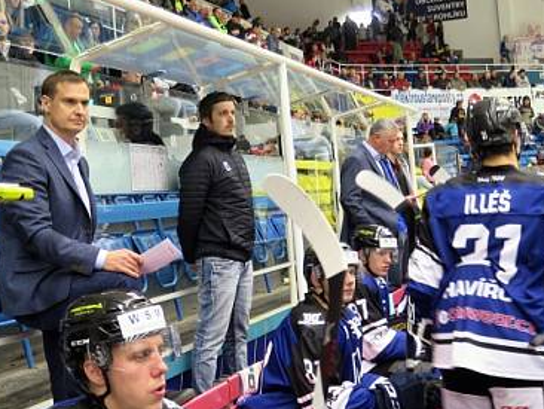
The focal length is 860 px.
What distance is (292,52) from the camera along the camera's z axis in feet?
62.4

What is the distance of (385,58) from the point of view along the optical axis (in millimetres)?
22688

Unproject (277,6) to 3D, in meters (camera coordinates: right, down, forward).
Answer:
(0.14, -5.85, 25.31)

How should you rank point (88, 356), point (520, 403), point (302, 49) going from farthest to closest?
point (302, 49) → point (520, 403) → point (88, 356)

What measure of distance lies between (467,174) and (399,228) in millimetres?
3021

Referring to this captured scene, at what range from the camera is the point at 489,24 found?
25.7 m

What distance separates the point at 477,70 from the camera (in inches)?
910

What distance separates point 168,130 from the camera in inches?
185

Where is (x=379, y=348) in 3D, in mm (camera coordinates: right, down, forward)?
(475, 641, 3924)

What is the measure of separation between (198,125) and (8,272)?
6.73 feet

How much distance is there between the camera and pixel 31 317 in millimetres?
3067

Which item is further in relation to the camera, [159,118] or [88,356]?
[159,118]

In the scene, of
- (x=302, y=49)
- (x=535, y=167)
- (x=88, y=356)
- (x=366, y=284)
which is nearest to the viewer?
(x=88, y=356)

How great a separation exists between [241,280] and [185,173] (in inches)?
25.7

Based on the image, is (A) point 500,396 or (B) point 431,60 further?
(B) point 431,60

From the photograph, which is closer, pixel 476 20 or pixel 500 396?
pixel 500 396

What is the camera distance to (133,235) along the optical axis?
15.2 feet

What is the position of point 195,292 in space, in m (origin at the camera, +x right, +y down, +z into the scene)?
(-0.47, 0.54, 5.27)

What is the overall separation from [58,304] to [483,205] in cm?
150

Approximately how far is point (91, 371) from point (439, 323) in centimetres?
154

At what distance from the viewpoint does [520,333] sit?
2896 mm

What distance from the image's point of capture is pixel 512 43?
986 inches

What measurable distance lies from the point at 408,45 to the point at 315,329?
21.2 metres
